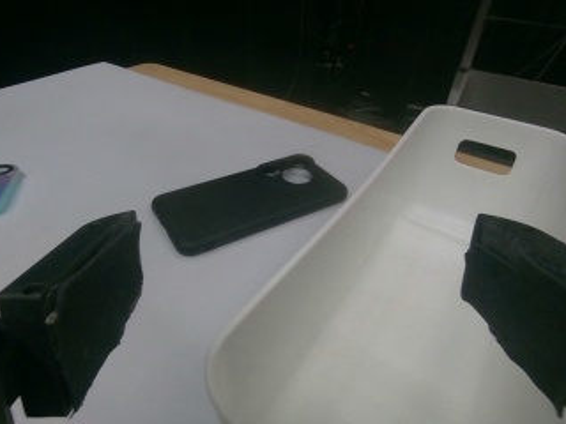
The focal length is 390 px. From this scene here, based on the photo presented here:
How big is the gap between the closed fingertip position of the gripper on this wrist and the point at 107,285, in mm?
53

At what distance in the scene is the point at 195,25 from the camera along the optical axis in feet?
4.97

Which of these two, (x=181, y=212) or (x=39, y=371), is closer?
(x=39, y=371)

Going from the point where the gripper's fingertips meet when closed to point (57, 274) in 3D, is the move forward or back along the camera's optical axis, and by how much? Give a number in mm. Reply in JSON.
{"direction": "back", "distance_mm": 48}

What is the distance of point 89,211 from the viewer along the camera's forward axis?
31.9cm

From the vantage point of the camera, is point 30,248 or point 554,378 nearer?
point 554,378

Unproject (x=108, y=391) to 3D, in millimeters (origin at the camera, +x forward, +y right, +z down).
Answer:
(200, -93, 96)

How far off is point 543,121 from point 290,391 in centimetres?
167.9

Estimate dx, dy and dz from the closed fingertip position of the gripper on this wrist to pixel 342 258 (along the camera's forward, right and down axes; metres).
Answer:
(0.100, 0.029, 0.019)

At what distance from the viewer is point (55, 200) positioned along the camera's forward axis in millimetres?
328

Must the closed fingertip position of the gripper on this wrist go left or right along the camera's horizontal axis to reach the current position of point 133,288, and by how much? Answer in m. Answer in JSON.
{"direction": "left", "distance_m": 0.039}

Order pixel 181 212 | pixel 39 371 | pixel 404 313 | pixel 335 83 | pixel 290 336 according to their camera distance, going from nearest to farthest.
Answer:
pixel 39 371 → pixel 290 336 → pixel 404 313 → pixel 181 212 → pixel 335 83

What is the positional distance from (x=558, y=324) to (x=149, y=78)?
61.5 cm

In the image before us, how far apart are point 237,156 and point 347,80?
1.81 metres

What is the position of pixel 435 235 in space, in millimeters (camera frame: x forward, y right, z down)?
(318, 123, 19)

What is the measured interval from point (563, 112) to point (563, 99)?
4.7cm

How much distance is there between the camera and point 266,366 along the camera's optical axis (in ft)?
0.55

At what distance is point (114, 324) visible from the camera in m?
0.08

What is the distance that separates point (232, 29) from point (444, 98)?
3.074 feet

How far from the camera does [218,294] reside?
25.9 centimetres

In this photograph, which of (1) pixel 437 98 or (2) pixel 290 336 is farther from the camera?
(1) pixel 437 98

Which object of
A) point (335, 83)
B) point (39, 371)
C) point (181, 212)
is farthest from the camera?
point (335, 83)

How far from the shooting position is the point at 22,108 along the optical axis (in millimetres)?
474

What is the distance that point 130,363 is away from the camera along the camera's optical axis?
214 mm

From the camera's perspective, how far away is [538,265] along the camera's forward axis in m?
0.07

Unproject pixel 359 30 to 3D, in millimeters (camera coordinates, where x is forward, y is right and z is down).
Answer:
(1969, 389, -923)

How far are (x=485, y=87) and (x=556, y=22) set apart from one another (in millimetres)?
318
